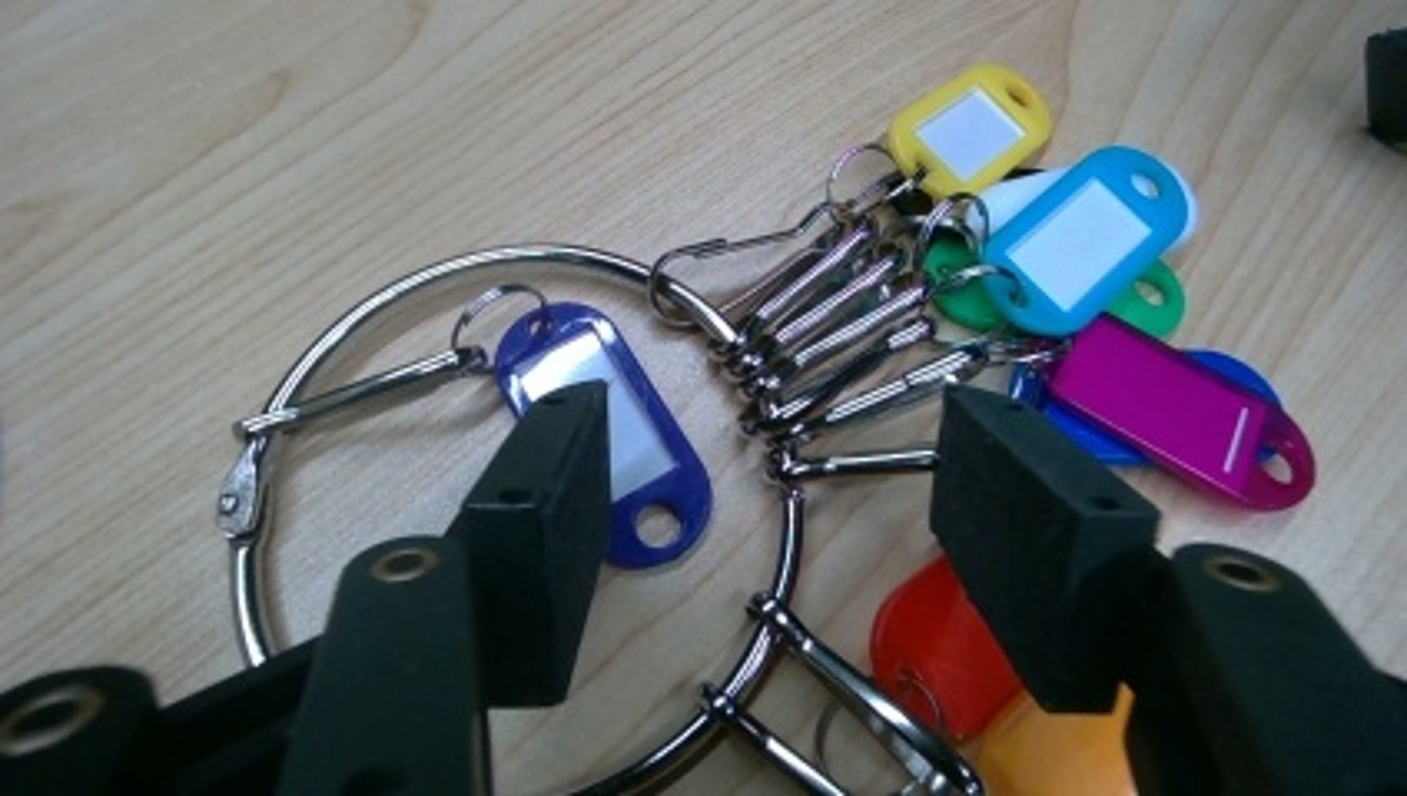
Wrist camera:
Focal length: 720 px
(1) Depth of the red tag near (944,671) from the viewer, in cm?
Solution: 9.6 centimeters
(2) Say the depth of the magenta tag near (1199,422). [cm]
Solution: 11.4 centimeters
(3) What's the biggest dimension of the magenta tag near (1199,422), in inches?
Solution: 1.7 inches
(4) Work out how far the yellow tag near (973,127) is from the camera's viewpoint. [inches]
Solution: 5.5 inches
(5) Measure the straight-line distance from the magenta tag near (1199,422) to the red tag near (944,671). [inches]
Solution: 2.4 inches
